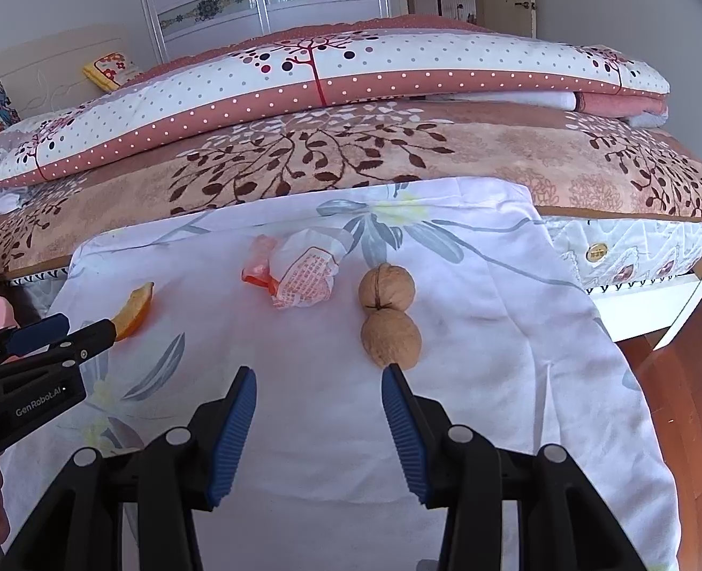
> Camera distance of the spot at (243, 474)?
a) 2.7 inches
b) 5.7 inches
b
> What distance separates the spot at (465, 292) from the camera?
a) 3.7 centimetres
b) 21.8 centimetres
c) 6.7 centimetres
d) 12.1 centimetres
b
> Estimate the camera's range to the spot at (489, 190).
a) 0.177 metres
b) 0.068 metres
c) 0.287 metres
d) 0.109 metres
c
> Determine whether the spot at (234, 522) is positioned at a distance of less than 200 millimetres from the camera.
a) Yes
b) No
a
